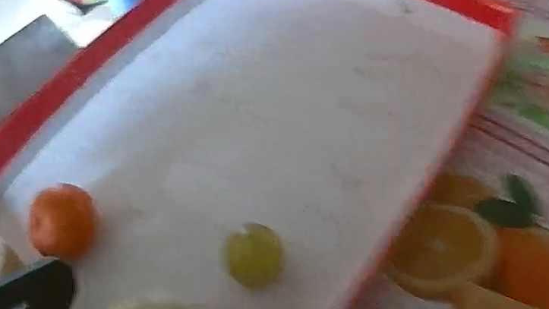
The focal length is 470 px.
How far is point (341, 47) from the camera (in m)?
0.25
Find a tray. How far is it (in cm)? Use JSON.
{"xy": [293, 85], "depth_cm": 23.7}
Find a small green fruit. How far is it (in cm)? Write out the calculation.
Position in the image: (250, 250)
Edge pixels: (238, 230), (271, 283)
Apparent span = sqrt((271 - 238)^2 + (283 - 230)^2) = 62 px
Real span: about 2.3 cm
Depth = focal length * real span / apparent span = 470 * 2.3 / 62 = 17.4 cm
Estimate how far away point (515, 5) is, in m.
0.26
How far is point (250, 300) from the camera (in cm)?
17.9
